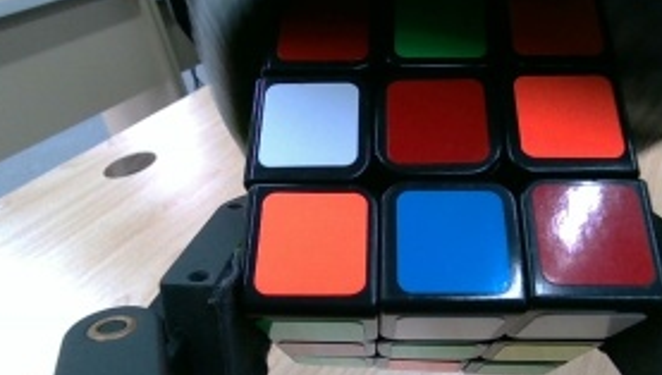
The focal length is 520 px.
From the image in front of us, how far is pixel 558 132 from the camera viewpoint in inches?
3.16

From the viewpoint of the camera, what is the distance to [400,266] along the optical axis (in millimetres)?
75

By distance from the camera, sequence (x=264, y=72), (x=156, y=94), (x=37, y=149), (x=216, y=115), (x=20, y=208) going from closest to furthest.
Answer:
(x=264, y=72), (x=20, y=208), (x=216, y=115), (x=37, y=149), (x=156, y=94)

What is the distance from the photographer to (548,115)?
8.2cm

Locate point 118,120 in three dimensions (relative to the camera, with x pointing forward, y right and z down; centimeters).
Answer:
(177.1, -68.8, -21.5)

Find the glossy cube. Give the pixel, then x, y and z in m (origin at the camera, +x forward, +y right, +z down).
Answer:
(440,213), at (0.078, 0.017, 0.004)

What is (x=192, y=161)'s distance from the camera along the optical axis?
0.49 metres

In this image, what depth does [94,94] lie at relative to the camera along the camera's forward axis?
65.18 inches

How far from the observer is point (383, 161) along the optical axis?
8.2 centimetres

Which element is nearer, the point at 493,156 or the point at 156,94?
the point at 493,156

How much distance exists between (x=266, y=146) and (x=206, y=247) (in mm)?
19

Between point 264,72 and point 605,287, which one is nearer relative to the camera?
point 605,287

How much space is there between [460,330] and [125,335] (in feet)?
0.16

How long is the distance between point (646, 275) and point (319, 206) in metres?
0.05

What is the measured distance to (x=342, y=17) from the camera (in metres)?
0.09

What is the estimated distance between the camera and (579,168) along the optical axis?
7.7 centimetres

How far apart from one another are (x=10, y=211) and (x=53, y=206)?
4.0 cm

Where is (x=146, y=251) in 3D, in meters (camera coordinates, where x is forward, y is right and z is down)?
(0.369, -0.126, 0.045)
